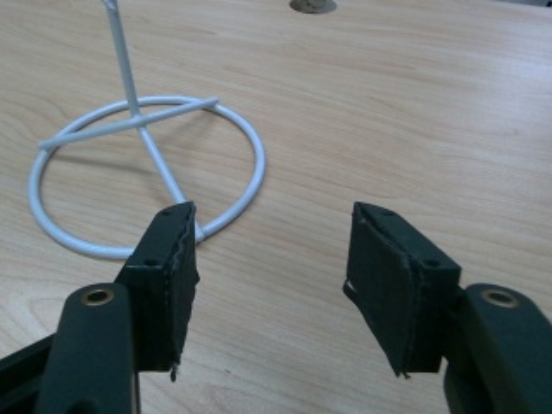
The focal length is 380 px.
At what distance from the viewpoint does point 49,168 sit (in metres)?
0.21

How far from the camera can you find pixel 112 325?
0.06 m

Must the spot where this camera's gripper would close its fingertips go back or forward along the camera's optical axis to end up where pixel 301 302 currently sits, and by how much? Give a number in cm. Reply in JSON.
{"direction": "forward", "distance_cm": 5.2}

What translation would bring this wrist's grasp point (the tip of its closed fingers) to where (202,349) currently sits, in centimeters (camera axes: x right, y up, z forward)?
(-2.8, -5.1, 3.5)

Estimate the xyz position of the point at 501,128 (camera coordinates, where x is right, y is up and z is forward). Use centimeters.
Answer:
(14.6, 5.1, 25.8)

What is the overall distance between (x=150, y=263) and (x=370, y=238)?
0.05 metres

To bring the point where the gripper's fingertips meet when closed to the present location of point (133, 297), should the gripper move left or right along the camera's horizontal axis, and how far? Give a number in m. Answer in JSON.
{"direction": "left", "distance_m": 0.025}

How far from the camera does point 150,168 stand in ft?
0.71

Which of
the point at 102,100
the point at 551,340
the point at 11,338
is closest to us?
the point at 551,340

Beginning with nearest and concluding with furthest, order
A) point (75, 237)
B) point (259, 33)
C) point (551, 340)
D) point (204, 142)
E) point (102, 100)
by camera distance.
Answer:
point (551, 340)
point (75, 237)
point (204, 142)
point (102, 100)
point (259, 33)

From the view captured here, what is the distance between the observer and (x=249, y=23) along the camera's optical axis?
357mm

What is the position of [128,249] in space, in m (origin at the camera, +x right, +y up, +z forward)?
(-0.070, -0.020, 0.173)

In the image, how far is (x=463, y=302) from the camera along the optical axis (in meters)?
0.07

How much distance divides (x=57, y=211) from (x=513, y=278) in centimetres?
22.6

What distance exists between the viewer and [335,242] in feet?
0.62

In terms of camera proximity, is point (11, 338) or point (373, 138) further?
point (373, 138)

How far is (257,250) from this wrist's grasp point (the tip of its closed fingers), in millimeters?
71

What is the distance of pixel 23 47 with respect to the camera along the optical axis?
1.020 feet

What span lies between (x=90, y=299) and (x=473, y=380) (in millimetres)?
68

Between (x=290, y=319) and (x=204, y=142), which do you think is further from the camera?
(x=204, y=142)

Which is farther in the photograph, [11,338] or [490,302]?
[11,338]

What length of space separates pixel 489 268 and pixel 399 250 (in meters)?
0.13

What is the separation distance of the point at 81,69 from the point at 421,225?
0.27 metres

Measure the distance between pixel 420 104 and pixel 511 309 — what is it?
23.3 centimetres

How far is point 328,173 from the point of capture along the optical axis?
0.725 feet

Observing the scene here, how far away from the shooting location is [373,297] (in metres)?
0.09

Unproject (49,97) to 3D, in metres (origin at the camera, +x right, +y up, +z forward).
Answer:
(-0.167, 0.081, 0.260)
